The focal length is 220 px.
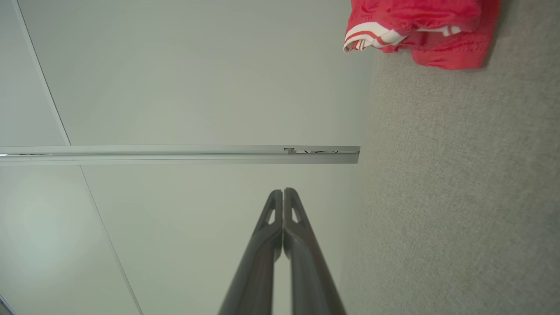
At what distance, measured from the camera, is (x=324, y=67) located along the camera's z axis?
63.5 centimetres

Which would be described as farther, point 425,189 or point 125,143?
point 125,143

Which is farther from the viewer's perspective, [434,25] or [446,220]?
[446,220]

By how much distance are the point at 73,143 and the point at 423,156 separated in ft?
3.526

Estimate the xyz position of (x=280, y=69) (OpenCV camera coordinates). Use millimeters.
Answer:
(6, -315, 645)

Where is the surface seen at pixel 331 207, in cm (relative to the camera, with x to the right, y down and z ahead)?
(20.5, 12.9, 83.1)

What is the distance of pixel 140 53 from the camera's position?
0.649 meters

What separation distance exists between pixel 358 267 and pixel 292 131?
473 millimetres

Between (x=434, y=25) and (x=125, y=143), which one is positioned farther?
(x=125, y=143)

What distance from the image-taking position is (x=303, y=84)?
2.160 feet

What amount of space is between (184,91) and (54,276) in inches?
49.22

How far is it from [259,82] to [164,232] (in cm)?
74.0

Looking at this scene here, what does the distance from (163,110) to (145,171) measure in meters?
0.255

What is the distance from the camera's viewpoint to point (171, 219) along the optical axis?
0.899m

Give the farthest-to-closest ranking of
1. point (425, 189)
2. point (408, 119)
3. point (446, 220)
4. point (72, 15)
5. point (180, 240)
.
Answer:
point (180, 240)
point (72, 15)
point (408, 119)
point (425, 189)
point (446, 220)

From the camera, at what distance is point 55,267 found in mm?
1045

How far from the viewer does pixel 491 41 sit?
0.445 ft

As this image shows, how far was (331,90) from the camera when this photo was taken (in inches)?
25.99

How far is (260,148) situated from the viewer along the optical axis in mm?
751

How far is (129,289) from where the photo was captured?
1090 millimetres

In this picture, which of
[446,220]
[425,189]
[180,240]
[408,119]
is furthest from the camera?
[180,240]

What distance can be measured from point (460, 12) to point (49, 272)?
67.49 inches

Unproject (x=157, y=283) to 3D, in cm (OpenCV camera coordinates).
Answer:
(-60.2, 54.7, 105.9)
